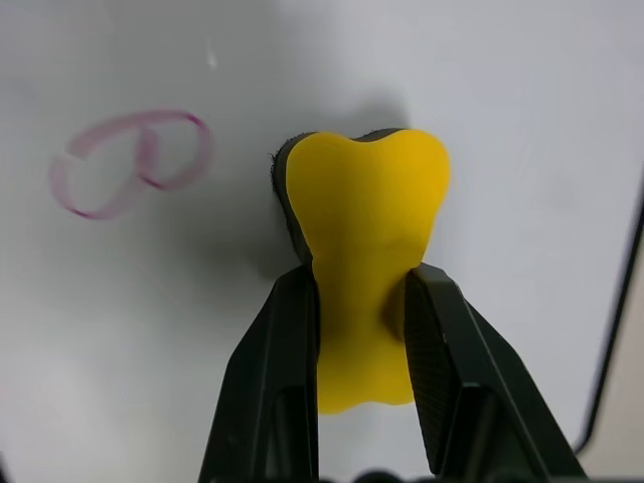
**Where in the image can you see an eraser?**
(364, 236)

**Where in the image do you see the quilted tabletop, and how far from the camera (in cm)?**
not found

